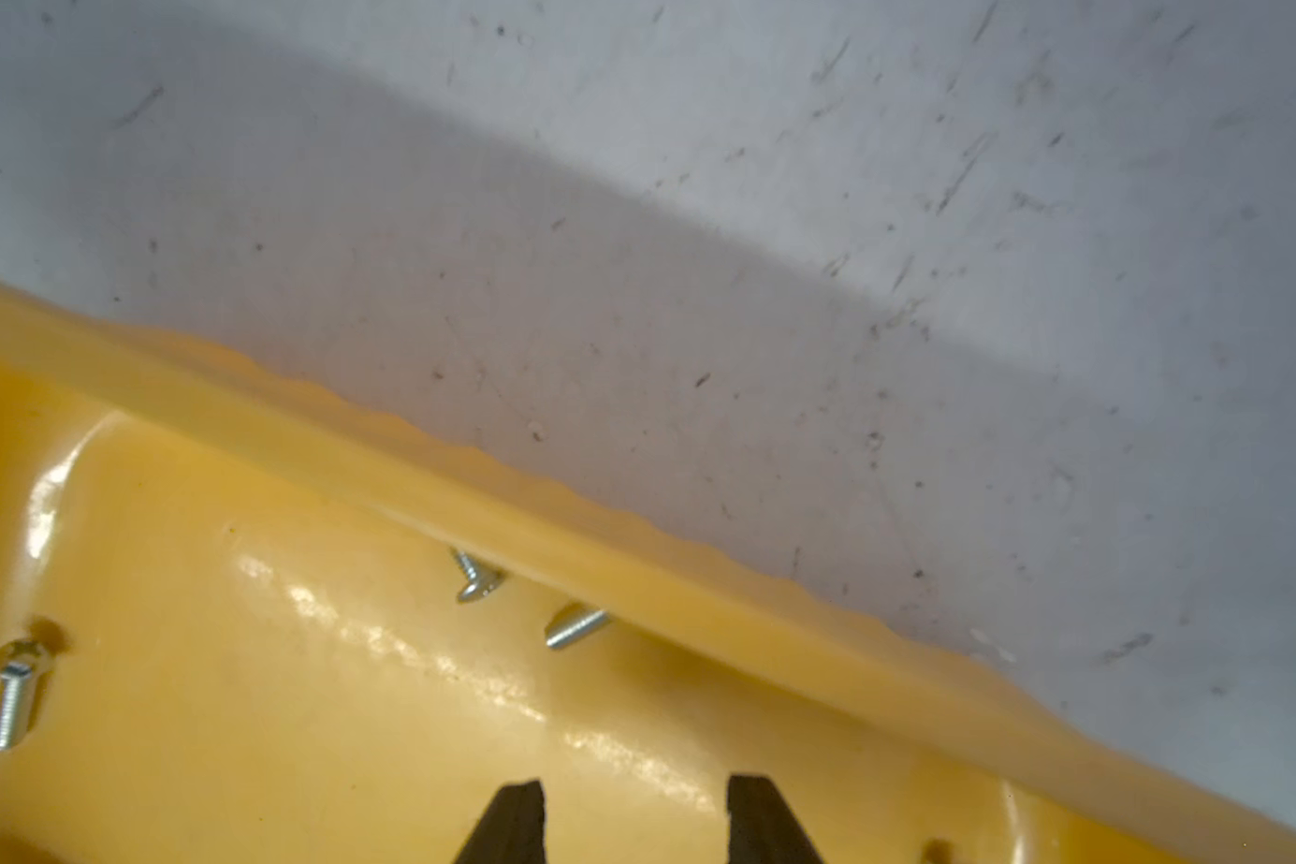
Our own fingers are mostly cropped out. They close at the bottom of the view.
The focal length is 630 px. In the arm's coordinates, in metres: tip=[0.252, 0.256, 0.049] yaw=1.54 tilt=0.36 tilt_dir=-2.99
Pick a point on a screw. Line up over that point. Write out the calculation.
Screw: at (468, 592)
Going straight down, the gripper lands at: (645, 701)
Error right in the picture ≈ -0.037 m
Error up in the picture ≈ 0.022 m
Picture right, in the arm's axes = (cos(yaw), sin(yaw)) = (cos(1.54), sin(1.54)) = (0.031, 1.000)
Picture up, in the arm's axes = (-sin(yaw), cos(yaw)) = (-1.000, 0.031)
Move = error right * picture right + error up * picture up = -0.037 * (0.031, 1.000) + 0.022 * (-1.000, 0.031) = (-0.023, -0.036) m
Goal = tip + move = (0.252, 0.256) + (-0.023, -0.036) = (0.229, 0.220) m
Distance to move = sqrt((-0.023)^2 + (-0.036)^2) = 0.043 m
Lined up to begin with (within 0.02 m)? 0.043 >= 0.02, so no
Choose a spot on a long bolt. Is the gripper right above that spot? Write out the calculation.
Long bolt: at (19, 662)
Going straight down, the gripper lands at: (645, 701)
Error right in the picture ≈ -0.131 m
Error up in the picture ≈ 0.006 m
Picture right, in the arm's axes = (cos(yaw), sin(yaw)) = (cos(1.54), sin(1.54)) = (0.031, 1.000)
Picture up, in the arm's axes = (-sin(yaw), cos(yaw)) = (-1.000, 0.031)
Move = error right * picture right + error up * picture up = -0.131 * (0.031, 1.000) + 0.006 * (-1.000, 0.031) = (-0.010, -0.131) m
Goal = tip + move = (0.252, 0.256) + (-0.010, -0.131) = (0.242, 0.125) m
Distance to move = sqrt((-0.010)^2 + (-0.131)^2) = 0.131 m
Lined up (within 0.02 m)? 0.131 >= 0.02, so no
